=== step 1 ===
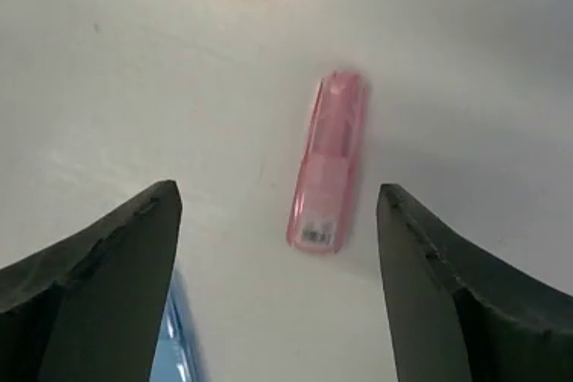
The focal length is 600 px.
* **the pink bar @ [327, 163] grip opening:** 1.0 inches
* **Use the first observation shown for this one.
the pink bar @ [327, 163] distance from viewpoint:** 10.8 inches
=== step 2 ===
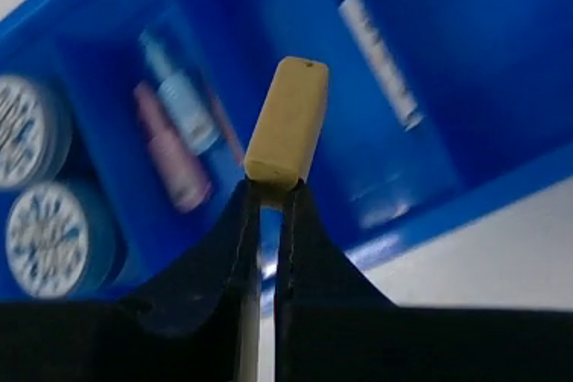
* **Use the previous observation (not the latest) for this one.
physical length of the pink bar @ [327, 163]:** 3.4 inches
